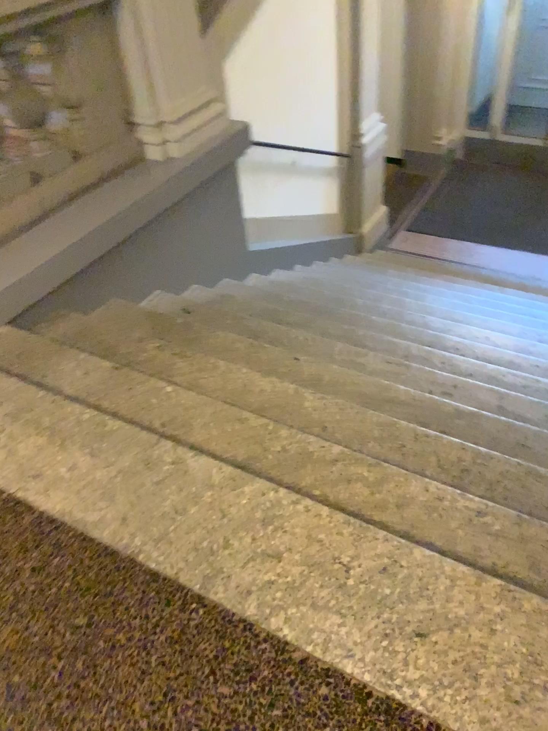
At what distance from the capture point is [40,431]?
1900 mm

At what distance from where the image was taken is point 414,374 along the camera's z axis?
2.85m

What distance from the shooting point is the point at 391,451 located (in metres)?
2.06

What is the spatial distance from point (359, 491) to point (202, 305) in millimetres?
1989

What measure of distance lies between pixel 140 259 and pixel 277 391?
140 cm

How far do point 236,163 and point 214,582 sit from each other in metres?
3.34

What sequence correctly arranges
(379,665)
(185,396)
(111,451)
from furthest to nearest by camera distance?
(185,396)
(111,451)
(379,665)

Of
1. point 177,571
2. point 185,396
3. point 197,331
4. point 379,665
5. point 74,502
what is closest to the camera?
point 379,665

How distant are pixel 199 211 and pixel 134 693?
2.95 metres

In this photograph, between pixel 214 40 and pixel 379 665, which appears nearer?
pixel 379 665

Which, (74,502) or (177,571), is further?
(74,502)

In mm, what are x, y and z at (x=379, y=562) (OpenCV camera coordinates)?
(257, 493, 1455)

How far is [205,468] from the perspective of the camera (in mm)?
1730

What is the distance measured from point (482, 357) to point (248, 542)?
85.0 inches

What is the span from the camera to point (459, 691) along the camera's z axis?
1229 millimetres

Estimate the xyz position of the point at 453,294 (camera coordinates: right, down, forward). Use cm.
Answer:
(142, -50, 473)

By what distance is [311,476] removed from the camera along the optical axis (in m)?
1.86

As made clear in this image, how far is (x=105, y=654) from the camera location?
1.35m

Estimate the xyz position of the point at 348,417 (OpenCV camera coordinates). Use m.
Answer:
(0.28, 0.22, 2.28)

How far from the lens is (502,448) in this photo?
2186 millimetres

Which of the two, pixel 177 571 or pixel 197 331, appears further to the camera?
pixel 197 331

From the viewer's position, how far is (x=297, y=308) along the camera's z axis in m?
3.74

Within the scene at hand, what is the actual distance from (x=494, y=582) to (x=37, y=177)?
2.67 metres
